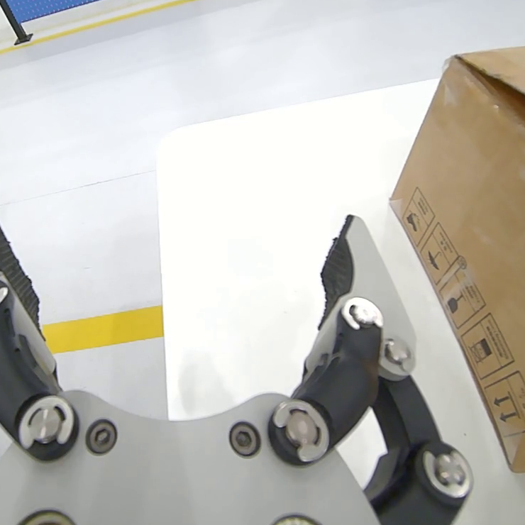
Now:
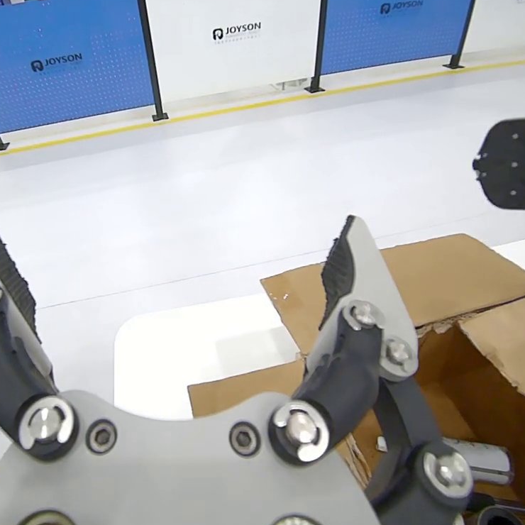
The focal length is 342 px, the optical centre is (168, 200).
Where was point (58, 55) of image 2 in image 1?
out of view
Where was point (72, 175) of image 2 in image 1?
[101, 61]
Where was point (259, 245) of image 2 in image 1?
[308, 119]
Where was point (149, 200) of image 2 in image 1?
[184, 80]
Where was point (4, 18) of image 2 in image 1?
out of view
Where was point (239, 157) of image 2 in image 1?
[286, 29]
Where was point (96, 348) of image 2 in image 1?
[135, 221]
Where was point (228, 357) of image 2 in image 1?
[294, 160]
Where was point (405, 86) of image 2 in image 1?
out of view
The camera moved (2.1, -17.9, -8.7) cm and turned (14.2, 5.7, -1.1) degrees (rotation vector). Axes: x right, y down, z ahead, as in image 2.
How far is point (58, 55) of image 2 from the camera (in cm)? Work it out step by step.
Match in image 1: out of view, so can't triangulate
Depth ≈ 257.2 cm
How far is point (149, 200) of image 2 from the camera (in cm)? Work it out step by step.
Match in image 1: (184, 80)
Lens distortion: small
Without the rotation = (184, 80) rotated by (-14.2, -5.7, 1.1) degrees = (151, 169)
Disparity in y = 169 − 200 = -31 px
Pixels from centre = 169 − 200 = -31 px
Depth = (focal length × move down − pixels from centre × move ahead) ÷ disparity = (342 × (-17.9) − (-31) × (-8.7)) ÷ (-31) = (-6121.8 − 269.7) ÷ (-31) = -6391.5 ÷ (-31) = 206.2 cm
